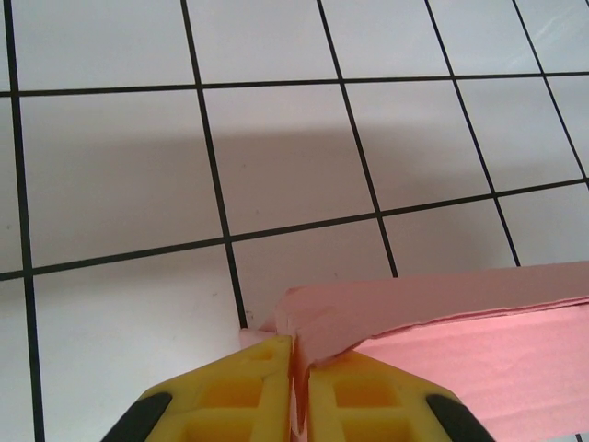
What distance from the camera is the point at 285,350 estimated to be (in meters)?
0.082

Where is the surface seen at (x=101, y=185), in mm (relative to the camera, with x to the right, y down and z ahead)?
(-105, -21, 198)

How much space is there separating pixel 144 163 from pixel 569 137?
1.112ft

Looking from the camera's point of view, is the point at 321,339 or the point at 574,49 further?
the point at 574,49

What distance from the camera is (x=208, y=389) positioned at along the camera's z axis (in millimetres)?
68

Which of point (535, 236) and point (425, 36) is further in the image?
point (425, 36)

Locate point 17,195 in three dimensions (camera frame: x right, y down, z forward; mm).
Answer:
(-142, -14, 186)

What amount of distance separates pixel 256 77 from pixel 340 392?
0.712 ft

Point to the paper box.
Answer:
[442, 318]

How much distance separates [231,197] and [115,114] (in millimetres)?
82

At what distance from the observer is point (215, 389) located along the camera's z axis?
0.069 m

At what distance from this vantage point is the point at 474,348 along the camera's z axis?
4.54 inches

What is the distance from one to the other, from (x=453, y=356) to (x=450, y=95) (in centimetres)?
23.4

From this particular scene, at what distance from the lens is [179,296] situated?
0.194m

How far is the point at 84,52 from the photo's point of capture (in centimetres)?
21.5

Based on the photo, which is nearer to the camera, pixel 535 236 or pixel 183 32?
pixel 183 32

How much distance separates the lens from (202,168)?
0.708ft

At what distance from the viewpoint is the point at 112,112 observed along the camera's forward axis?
0.690 ft
